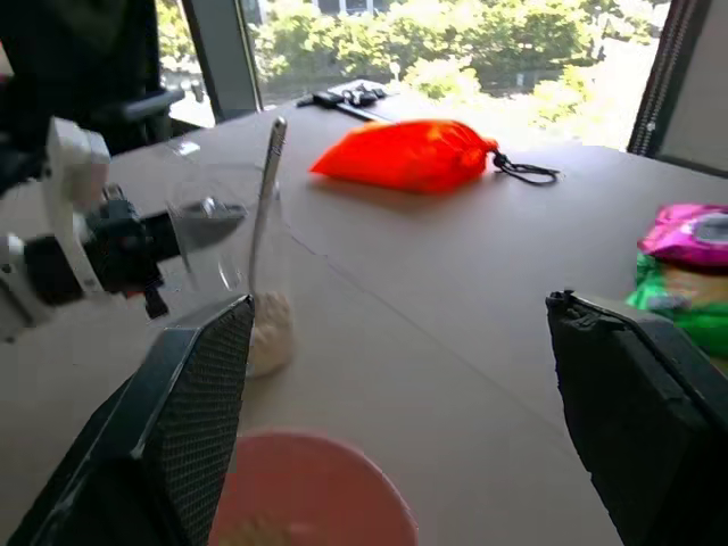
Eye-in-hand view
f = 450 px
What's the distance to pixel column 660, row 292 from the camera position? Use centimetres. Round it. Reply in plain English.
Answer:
Pixel column 660, row 292 sits 32 centimetres from the camera.
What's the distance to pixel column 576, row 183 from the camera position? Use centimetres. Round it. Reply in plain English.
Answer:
Pixel column 576, row 183 sits 49 centimetres from the camera.
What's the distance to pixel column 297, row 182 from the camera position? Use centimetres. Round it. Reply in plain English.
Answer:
Pixel column 297, row 182 sits 56 centimetres from the camera.
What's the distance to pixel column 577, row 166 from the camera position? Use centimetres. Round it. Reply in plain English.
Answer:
Pixel column 577, row 166 sits 52 centimetres from the camera.
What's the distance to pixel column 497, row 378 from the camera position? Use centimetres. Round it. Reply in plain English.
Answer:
Pixel column 497, row 378 sits 31 centimetres from the camera.
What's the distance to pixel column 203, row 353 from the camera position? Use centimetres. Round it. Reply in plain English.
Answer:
Pixel column 203, row 353 sits 7 centimetres from the camera.
